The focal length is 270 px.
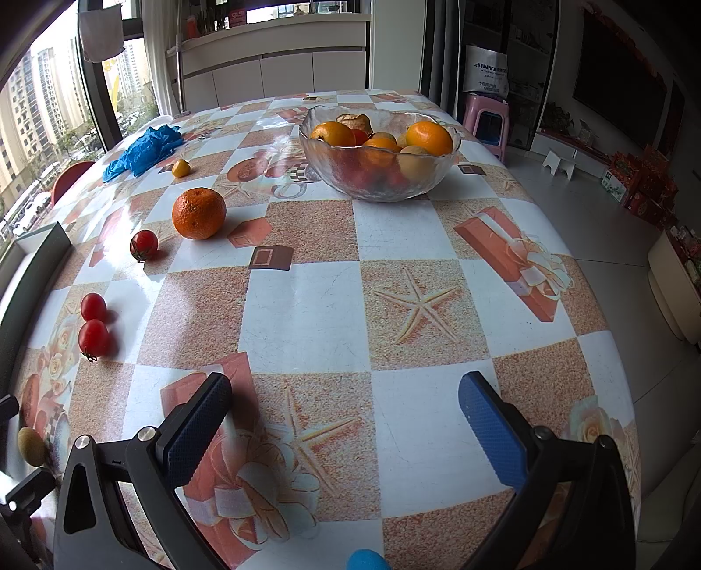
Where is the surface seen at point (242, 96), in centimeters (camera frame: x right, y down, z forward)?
(-58.0, -115.8, 113.3)

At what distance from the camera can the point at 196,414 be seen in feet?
0.249

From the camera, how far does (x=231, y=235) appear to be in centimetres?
17.1

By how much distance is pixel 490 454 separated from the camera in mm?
72

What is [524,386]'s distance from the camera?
4.19 inches

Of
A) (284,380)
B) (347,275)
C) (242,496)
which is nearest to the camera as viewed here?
(242,496)

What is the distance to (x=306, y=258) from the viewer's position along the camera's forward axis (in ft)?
0.514

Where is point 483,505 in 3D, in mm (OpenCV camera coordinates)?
(59, 87, 77)

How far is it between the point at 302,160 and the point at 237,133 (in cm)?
15.9

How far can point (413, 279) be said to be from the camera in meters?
0.146

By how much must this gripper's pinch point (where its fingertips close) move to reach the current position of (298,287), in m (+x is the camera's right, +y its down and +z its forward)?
(-0.026, -0.043, 0.015)

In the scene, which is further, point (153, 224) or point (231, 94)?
point (231, 94)

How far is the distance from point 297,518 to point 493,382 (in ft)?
0.346

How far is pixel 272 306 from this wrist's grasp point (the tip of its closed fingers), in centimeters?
5.1

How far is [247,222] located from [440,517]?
206mm

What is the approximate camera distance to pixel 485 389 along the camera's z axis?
8.9cm

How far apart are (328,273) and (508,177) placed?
0.709 feet

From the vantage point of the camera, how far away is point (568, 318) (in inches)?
4.86

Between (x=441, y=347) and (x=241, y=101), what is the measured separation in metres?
1.686

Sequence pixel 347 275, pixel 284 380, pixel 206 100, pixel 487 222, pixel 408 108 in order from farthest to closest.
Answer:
pixel 206 100, pixel 408 108, pixel 487 222, pixel 347 275, pixel 284 380

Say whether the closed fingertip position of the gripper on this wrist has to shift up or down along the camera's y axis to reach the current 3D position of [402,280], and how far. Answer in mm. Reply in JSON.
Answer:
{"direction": "up", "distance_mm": 47}

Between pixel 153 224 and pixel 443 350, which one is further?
pixel 153 224

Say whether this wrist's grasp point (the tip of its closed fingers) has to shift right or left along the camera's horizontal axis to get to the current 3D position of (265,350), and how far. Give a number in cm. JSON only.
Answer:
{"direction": "left", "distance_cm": 3.8}

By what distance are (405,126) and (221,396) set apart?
10.04 inches

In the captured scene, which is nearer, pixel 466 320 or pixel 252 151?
pixel 466 320

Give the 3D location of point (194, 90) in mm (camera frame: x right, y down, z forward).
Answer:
(-851, -1193, 1011)

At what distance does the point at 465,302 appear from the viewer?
0.137 metres
